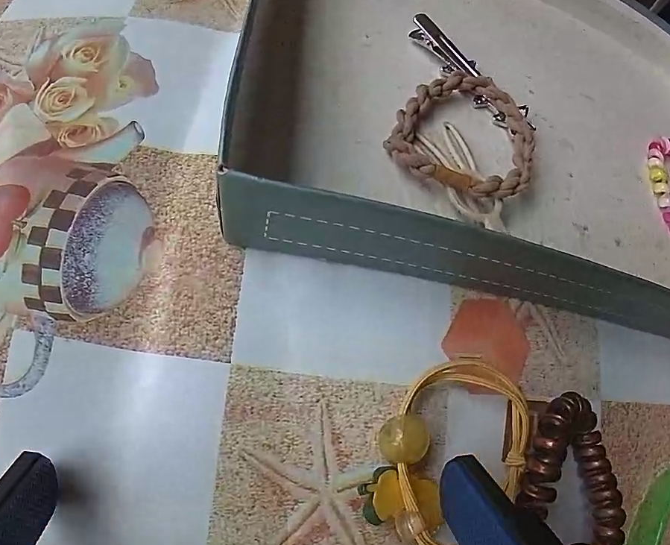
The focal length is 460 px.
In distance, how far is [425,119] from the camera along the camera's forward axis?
0.161m

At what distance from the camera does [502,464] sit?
0.124 metres

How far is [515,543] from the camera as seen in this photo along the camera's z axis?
0.073 m

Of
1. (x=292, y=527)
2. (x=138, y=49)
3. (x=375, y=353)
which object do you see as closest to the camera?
(x=292, y=527)

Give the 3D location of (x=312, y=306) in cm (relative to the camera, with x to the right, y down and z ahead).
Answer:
(-0.6, 1.0, 12.9)

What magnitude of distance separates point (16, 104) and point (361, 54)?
132mm

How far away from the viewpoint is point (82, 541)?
0.090m

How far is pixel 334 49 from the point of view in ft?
0.555

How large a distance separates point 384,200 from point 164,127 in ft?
0.248

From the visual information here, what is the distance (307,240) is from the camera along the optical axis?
12.2cm

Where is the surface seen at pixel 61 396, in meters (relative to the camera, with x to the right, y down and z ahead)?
(-0.071, 0.032, 0.102)

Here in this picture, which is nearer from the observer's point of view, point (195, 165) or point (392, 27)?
point (195, 165)

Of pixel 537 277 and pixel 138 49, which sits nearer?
pixel 537 277

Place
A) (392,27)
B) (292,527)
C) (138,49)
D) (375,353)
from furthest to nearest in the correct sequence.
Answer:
(392,27), (138,49), (375,353), (292,527)

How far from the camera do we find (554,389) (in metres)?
0.137

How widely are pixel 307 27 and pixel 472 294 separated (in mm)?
123

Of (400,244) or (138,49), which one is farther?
(138,49)

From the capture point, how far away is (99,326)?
0.112 metres

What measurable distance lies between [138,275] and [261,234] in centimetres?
3.7

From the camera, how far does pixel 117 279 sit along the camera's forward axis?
119 millimetres

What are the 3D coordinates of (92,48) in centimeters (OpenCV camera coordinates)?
(-8.8, -9.1, 14.6)

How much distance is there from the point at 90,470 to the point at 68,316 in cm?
4.3

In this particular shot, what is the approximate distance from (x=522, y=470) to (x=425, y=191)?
91mm
